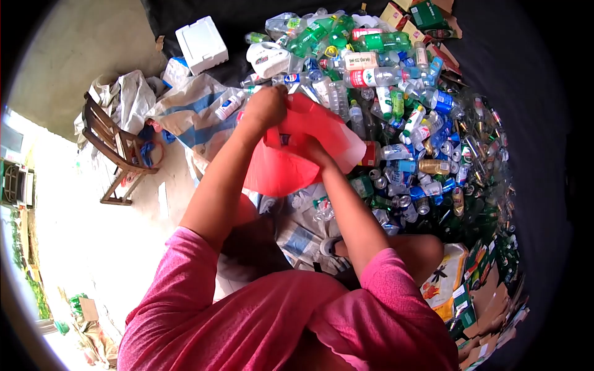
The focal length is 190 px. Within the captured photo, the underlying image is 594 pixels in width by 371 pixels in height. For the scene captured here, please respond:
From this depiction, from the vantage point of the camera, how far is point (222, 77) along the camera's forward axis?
97.9 cm

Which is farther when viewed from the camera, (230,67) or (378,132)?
(230,67)

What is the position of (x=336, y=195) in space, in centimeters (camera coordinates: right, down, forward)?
(10.6, 3.9, 42.0)

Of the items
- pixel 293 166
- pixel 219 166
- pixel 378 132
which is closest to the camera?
pixel 219 166

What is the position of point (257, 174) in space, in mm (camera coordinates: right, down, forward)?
(-109, -12, 666)

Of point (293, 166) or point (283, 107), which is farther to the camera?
point (293, 166)

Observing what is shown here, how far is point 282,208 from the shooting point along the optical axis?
34.72 inches

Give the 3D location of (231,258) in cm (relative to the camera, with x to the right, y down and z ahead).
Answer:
(-13.0, 18.2, 39.3)

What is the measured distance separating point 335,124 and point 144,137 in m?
1.118

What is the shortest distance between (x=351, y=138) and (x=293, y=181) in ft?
0.837

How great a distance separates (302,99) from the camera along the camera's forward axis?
0.406 m

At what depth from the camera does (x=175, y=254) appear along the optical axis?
249mm

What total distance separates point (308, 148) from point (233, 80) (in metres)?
0.814

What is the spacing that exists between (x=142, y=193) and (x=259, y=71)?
98.4cm

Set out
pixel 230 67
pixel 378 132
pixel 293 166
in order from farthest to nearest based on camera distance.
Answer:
pixel 230 67, pixel 378 132, pixel 293 166

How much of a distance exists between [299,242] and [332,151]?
17.85 inches

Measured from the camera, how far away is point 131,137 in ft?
2.711

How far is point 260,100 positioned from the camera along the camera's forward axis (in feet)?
1.168

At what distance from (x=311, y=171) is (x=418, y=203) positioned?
636 mm

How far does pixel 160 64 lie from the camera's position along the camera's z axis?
911 mm

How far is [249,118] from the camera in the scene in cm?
33.7

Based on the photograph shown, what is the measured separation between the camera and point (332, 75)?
0.846 meters

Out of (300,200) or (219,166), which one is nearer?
(219,166)
